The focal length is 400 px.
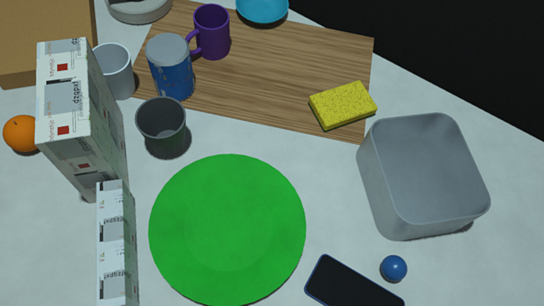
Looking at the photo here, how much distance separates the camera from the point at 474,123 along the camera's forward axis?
0.787 meters

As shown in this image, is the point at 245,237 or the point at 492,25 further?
the point at 492,25

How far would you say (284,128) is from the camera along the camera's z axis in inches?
29.31

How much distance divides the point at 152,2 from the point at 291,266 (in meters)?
0.596

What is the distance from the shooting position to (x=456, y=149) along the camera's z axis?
0.682m

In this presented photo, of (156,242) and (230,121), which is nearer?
(156,242)

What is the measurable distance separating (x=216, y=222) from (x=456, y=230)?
404 mm

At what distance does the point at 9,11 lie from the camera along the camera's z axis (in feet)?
2.529

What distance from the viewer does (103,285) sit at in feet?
1.691

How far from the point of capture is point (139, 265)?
612 mm

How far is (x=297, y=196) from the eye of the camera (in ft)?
2.180

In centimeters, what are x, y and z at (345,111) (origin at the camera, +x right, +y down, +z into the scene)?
(13.7, -7.8, 74.3)

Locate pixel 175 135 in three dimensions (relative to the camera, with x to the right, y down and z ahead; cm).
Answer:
(-15.3, -2.8, 63.2)

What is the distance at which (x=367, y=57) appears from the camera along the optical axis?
0.842m

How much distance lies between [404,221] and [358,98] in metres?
0.269

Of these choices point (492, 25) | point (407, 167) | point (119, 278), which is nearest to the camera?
point (119, 278)

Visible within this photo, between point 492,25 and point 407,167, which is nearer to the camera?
point 407,167

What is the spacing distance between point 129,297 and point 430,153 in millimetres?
563

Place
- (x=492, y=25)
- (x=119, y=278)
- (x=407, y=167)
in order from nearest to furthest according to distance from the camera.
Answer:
(x=119, y=278), (x=407, y=167), (x=492, y=25)

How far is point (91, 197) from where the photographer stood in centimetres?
63.0

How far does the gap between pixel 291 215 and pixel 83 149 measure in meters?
0.328

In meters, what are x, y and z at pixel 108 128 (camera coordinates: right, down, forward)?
(-0.243, -0.037, 0.593)

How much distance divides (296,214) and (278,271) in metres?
0.097
